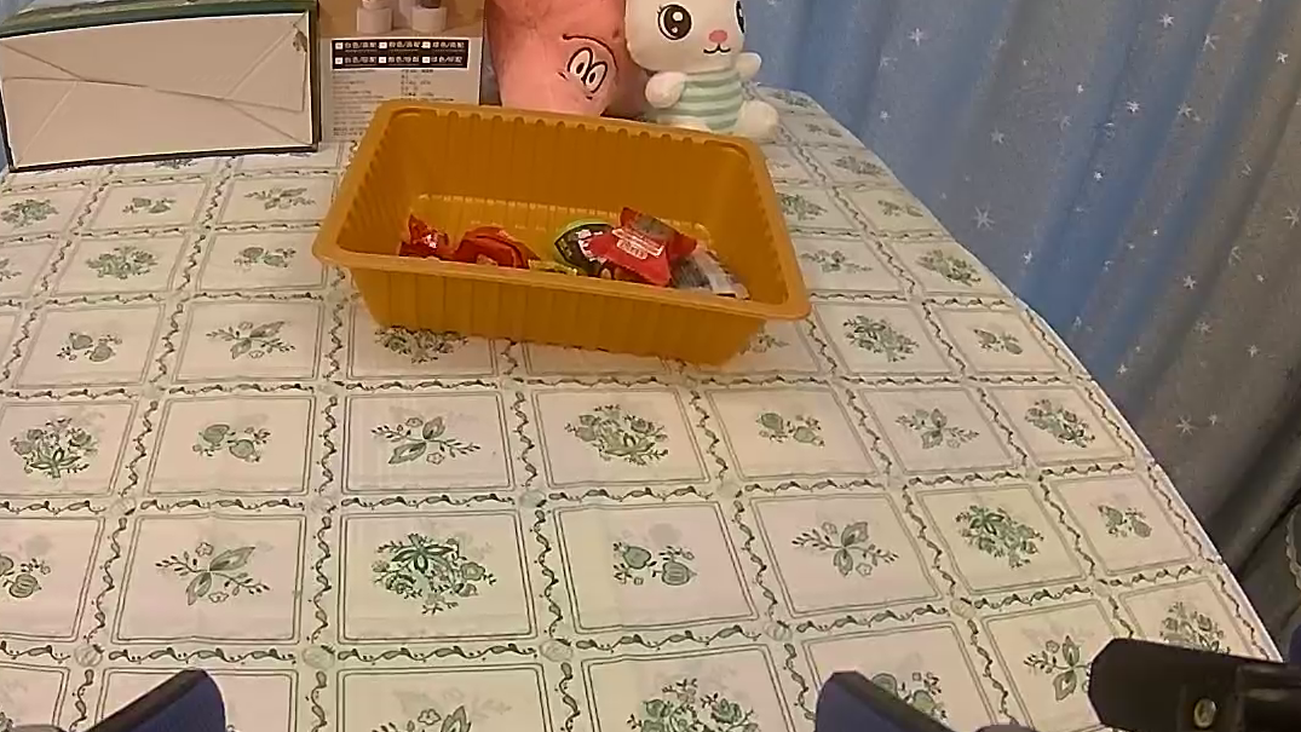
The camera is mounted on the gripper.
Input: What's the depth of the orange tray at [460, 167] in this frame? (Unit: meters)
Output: 0.613 m.
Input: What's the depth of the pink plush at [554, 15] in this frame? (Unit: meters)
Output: 0.672 m.
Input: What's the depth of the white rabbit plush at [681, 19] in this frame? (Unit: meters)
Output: 0.649 m.
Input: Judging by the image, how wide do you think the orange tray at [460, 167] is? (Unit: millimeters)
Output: 268 mm.
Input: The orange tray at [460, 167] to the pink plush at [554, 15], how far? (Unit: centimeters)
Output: 18.0 cm.
